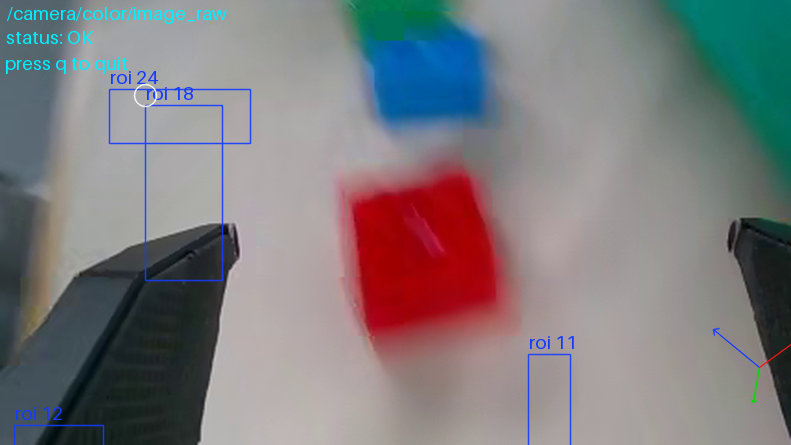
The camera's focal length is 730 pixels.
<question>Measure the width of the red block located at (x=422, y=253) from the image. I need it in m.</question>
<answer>0.030</answer>
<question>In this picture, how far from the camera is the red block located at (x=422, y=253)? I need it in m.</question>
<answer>0.157</answer>
